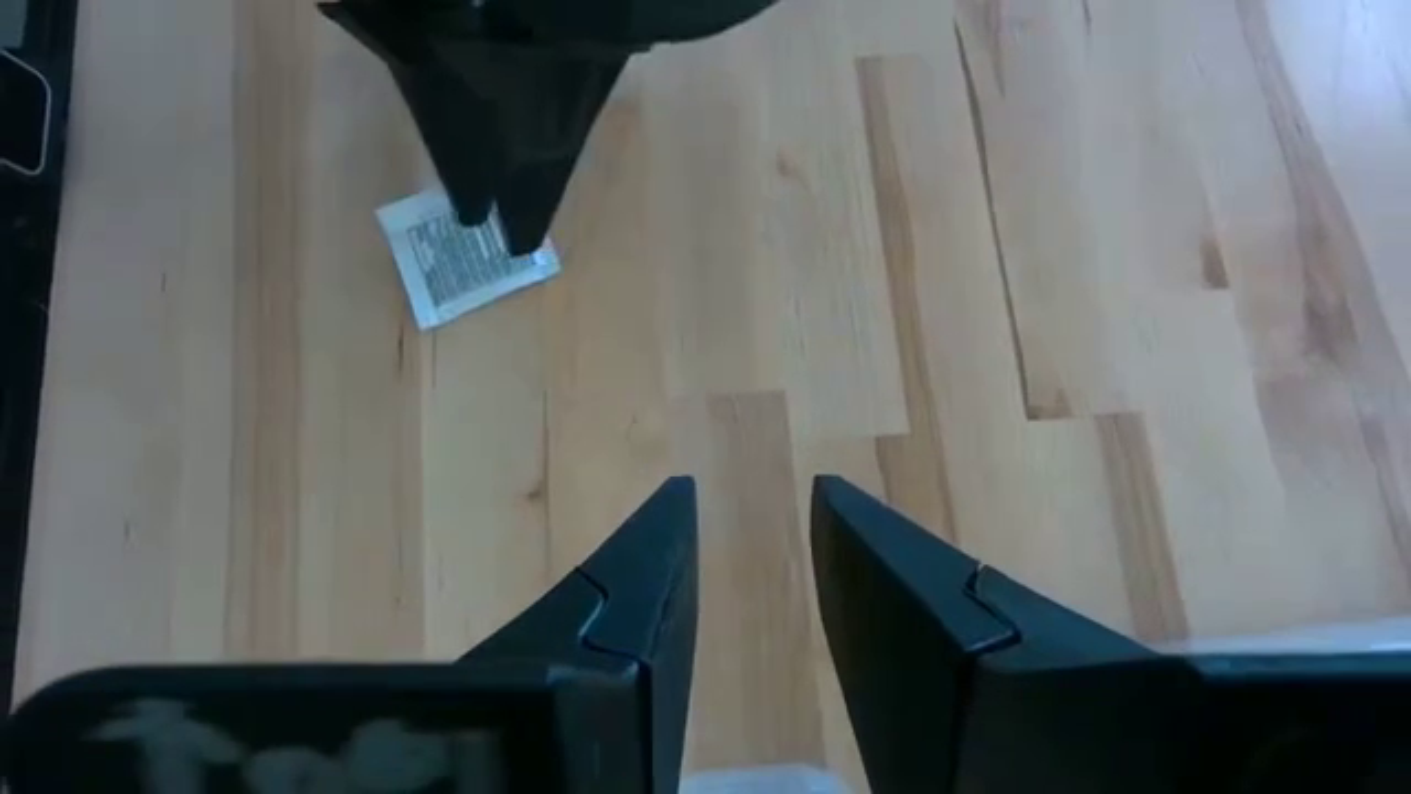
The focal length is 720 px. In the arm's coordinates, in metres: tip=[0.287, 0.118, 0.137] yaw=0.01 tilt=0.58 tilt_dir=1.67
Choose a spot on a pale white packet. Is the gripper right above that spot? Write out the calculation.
Pale white packet: at (457, 267)
Going straight down, the gripper lands at: (757, 536)
Offset right in the picture ~ -0.112 m
Offset up in the picture ~ 0.099 m
Picture right, in the arm's axes = (cos(yaw), sin(yaw)) = (cos(0.01), sin(0.01)) = (1.000, 0.010)
Picture up, in the arm's axes = (-sin(yaw), cos(yaw)) = (-0.010, 1.000)
Move = offset right * picture right + offset up * picture up = -0.112 * (1.000, 0.010) + 0.099 * (-0.010, 1.000) = (-0.113, 0.098) m
New position = tip + move = (0.287, 0.118) + (-0.113, 0.098) = (0.174, 0.216) m
Length of the move = sqrt((-0.113)**2 + 0.098**2) = 0.150 m
Lined up (within 0.02 m)? 0.150 >= 0.02, so no
